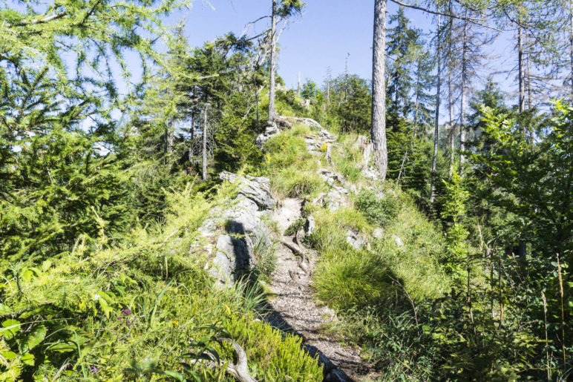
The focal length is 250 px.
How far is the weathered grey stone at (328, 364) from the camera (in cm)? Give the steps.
Edge pixels: (318, 353), (331, 371)
Real size: about 26.3 cm
Apparent size = sqrt((331 - 318)^2 + (371 - 353)^2) = 22 px
Depth = focal length * real size / apparent size = 250 * 26.3 / 22 = 298.9 cm
